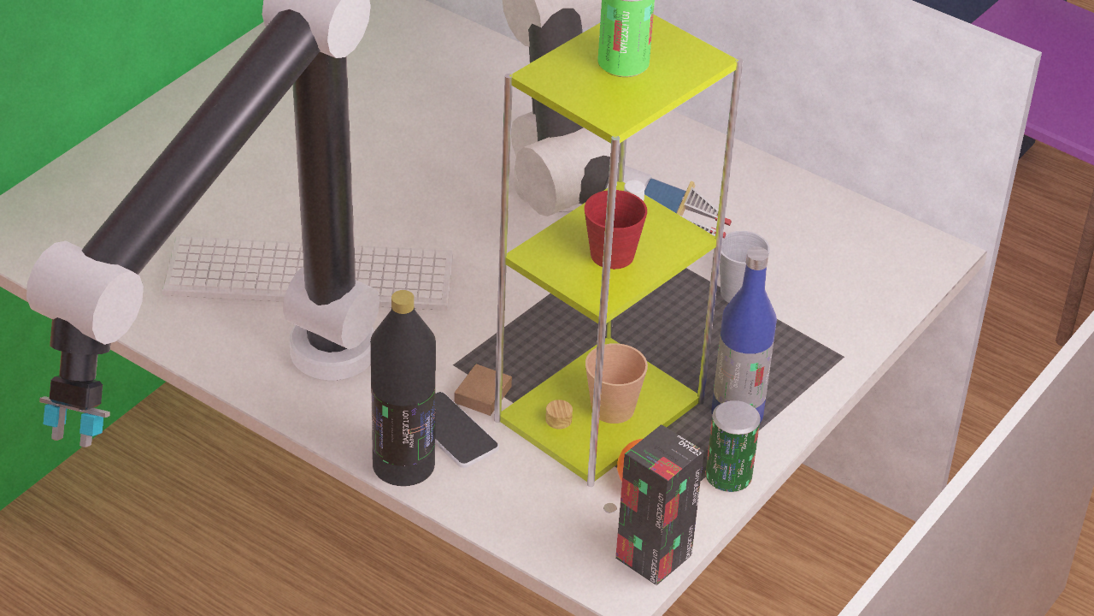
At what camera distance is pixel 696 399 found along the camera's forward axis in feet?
10.799

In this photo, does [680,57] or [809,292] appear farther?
[809,292]

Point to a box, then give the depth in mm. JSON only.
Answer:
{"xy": [659, 504], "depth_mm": 2936}

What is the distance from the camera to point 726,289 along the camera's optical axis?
3.459m

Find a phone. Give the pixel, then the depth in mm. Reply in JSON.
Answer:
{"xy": [461, 434], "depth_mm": 3224}

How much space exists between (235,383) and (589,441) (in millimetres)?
527

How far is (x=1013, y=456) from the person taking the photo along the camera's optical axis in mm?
3184

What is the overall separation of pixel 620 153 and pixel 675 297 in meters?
0.392

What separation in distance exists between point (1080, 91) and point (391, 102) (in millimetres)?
1334

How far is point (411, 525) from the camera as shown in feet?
13.021

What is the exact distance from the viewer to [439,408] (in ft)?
10.701

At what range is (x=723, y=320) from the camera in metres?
3.163

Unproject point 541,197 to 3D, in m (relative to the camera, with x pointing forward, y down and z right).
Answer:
(3.324, -0.163, -0.008)

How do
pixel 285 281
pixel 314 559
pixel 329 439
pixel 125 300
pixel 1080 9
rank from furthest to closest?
pixel 1080 9 → pixel 314 559 → pixel 285 281 → pixel 329 439 → pixel 125 300

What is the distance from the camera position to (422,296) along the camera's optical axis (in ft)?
11.262

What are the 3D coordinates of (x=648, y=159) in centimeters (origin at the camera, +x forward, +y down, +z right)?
(374.0, -24.6, 16.8)

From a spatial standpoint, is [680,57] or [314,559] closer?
[680,57]

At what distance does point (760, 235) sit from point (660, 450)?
0.618 m

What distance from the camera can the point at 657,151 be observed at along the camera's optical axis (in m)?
3.759
